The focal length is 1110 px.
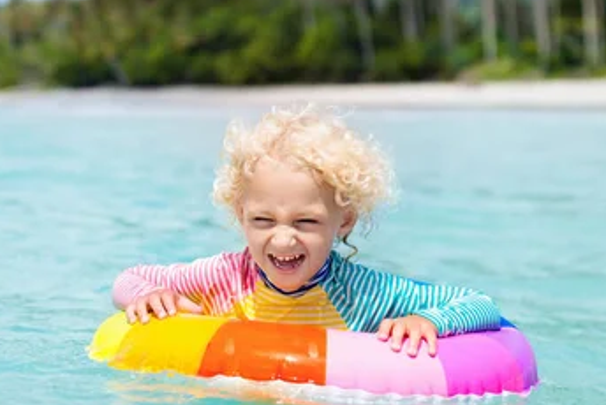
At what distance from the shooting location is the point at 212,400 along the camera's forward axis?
3.20m

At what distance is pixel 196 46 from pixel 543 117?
3163 cm

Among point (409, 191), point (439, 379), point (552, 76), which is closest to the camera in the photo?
point (439, 379)

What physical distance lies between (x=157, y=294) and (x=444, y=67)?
138 feet

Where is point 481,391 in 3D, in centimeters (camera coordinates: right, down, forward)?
(51, 54, 314)

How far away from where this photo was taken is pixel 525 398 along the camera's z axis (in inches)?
129

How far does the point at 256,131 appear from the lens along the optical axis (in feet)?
10.4

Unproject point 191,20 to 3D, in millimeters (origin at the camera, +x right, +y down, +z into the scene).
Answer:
(-5718, -9345, 57248)

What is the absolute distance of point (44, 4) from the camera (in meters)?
69.2

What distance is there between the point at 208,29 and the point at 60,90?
876 centimetres

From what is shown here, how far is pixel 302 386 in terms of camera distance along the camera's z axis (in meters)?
3.11

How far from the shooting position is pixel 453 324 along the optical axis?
324cm

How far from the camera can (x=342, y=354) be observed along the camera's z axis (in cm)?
312

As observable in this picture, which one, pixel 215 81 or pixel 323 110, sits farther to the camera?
pixel 215 81

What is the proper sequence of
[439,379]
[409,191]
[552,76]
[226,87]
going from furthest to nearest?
[226,87] → [552,76] → [409,191] → [439,379]

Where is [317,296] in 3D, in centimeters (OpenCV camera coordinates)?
(5, 28, 336)

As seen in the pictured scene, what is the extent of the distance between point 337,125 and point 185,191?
6911mm

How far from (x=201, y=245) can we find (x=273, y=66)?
4110 centimetres

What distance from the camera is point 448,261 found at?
6.21 metres

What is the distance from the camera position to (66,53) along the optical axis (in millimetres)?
58191

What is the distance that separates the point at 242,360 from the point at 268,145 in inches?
24.1

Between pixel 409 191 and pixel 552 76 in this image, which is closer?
pixel 409 191

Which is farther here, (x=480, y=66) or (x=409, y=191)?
(x=480, y=66)
